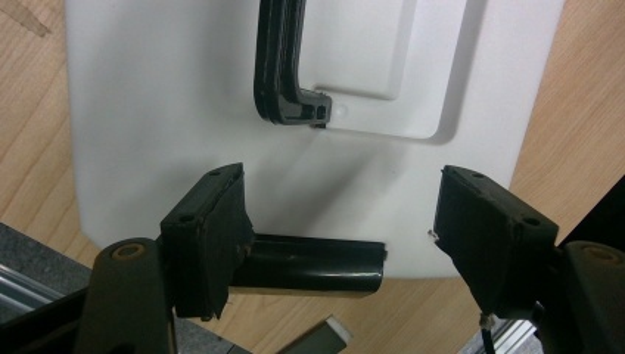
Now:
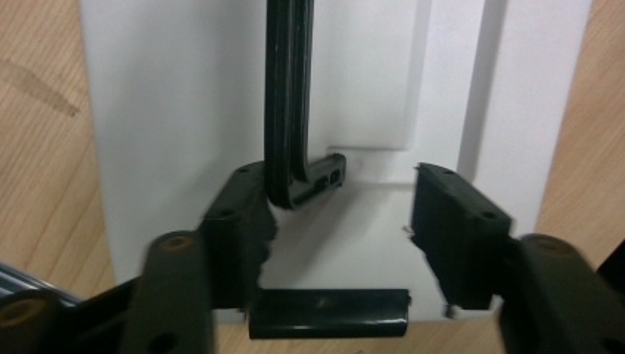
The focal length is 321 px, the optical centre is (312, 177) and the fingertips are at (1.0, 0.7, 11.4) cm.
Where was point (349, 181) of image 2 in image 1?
[333, 126]
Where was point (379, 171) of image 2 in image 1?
[364, 119]
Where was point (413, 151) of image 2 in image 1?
[398, 101]
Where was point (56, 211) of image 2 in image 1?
[16, 142]
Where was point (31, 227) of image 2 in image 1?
out of view
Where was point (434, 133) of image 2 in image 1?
[419, 85]
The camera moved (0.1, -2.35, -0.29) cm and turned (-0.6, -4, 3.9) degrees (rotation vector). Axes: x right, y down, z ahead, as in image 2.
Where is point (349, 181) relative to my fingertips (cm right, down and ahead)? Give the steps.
In image 1: (333, 126)
Lens distortion: small
Without the rotation = (333, 126) rotated by (0.6, 4, -3.9) degrees = (352, 120)
Parallax in y = 120 - 181 = -61 px
Pixels from centre = 120 - 177 = -57 px
Depth = (focal length · move down - pixels from centre · move ahead) / parallax = (321 · (-2.35) - (-57) · (-0.29)) / (-61) = (-754.35 - 16.53) / (-61) = -770.88 / (-61) = 12.6 cm
Right of the camera = (x - centre x) · depth / focal length = (349 - 312) · 12.6 / 321 = 1.5 cm
Down from the camera = (y - centre y) · depth / focal length = (181 - 177) · 12.6 / 321 = 0.2 cm
From the fingertips = (right, down, depth) - fingertips = (1.5, 0.2, 12.6) - (1.0, 0.7, 11.4) = (0.5, -0.5, 1.2) cm
Would the fingertips close on that exact spot? maybe
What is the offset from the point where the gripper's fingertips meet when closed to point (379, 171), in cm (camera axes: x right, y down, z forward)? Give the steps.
In image 1: (364, 119)
Lens distortion: small
Without the rotation = (364, 119) rotated by (0.6, 4, -3.9) degrees = (383, 110)
Parallax in y = 110 - 171 = -61 px
Pixels from centre = 110 - 177 = -67 px
Depth = (focal length · move down - pixels from centre · move ahead) / parallax = (321 · (-2.35) - (-67) · (-0.29)) / (-61) = (-754.35 - 19.43) / (-61) = -773.78 / (-61) = 12.7 cm
Right of the camera = (x - centre x) · depth / focal length = (379 - 312) · 12.7 / 321 = 2.7 cm
Down from the camera = (y - centre y) · depth / focal length = (171 - 177) · 12.7 / 321 = -0.2 cm
From the fingertips = (right, down, depth) - fingertips = (2.7, -0.2, 12.7) - (1.0, 0.7, 11.4) = (1.7, -0.9, 1.3) cm
Would the fingertips close on that exact spot? no
